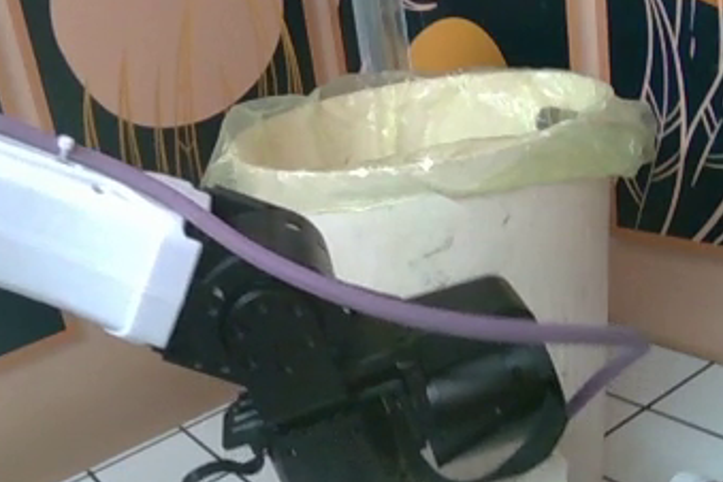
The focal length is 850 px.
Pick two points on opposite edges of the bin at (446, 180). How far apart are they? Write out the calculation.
Real size: about 25.8 cm
Edge pixels: (219, 143), (609, 204)
Size in pixels = sqrt((609 - 219)^2 + (204 - 143)^2) = 395 px
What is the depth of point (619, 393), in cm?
74.3
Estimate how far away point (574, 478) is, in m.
0.581
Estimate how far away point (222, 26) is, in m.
0.876
